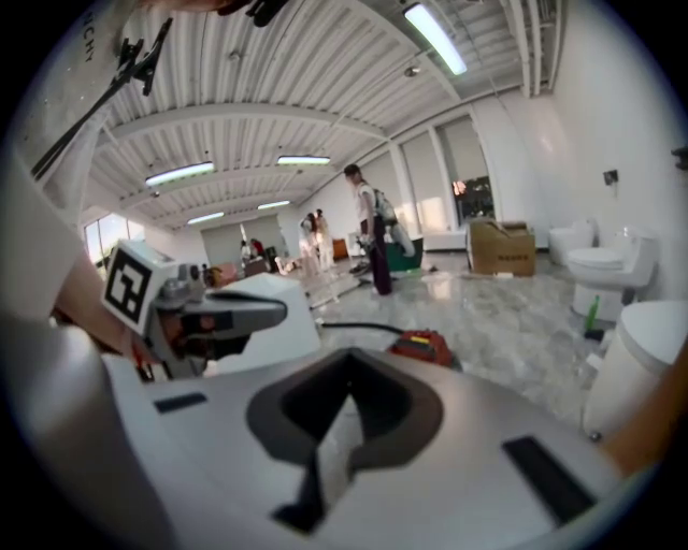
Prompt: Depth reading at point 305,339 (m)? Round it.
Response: about 1.2 m

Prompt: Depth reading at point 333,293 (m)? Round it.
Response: about 2.4 m

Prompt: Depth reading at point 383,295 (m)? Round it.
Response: about 1.9 m

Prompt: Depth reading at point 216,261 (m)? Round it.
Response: about 5.3 m

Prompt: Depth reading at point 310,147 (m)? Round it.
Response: about 3.1 m

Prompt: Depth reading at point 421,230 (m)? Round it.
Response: about 3.5 m

